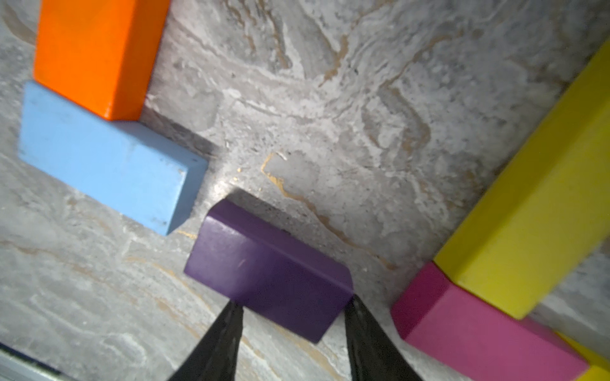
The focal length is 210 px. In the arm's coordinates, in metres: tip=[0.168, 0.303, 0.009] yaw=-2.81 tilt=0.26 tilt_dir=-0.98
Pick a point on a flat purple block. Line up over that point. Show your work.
Flat purple block: at (267, 273)
Spot straight below the gripper: (298, 308)
Gap right in the image: about -0.011 m
Gap up in the image: about 0.022 m
Image right, in the arm's axes = (cos(yaw), sin(yaw)) = (cos(-2.81), sin(-2.81)) = (-0.946, -0.326)
Image up, in the arm's axes = (-sin(yaw), cos(yaw)) = (0.326, -0.946)
Move = gap right * image right + gap up * image up = -0.011 * (-0.946, -0.326) + 0.022 * (0.326, -0.946) = (0.018, -0.017) m
Goal = tip + move = (0.168, 0.303) + (0.018, -0.017) = (0.186, 0.286) m
Distance to move = sqrt(0.018^2 + (-0.017)^2) = 0.025 m
Lined up to begin with (within 0.02 m)? 0.025 >= 0.02, so no
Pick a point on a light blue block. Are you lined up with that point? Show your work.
Light blue block: at (105, 158)
Spot straight below the gripper: (298, 308)
Gap right in the image: about -0.067 m
Gap up in the image: about 0.062 m
Image right, in the arm's axes = (cos(yaw), sin(yaw)) = (cos(-2.81), sin(-2.81)) = (-0.946, -0.326)
Image up, in the arm's axes = (-sin(yaw), cos(yaw)) = (0.326, -0.946)
Move = gap right * image right + gap up * image up = -0.067 * (-0.946, -0.326) + 0.062 * (0.326, -0.946) = (0.084, -0.037) m
Goal = tip + move = (0.168, 0.303) + (0.084, -0.037) = (0.252, 0.266) m
Distance to move = sqrt(0.084^2 + (-0.037)^2) = 0.092 m
Lined up (within 0.02 m)? 0.092 >= 0.02, so no
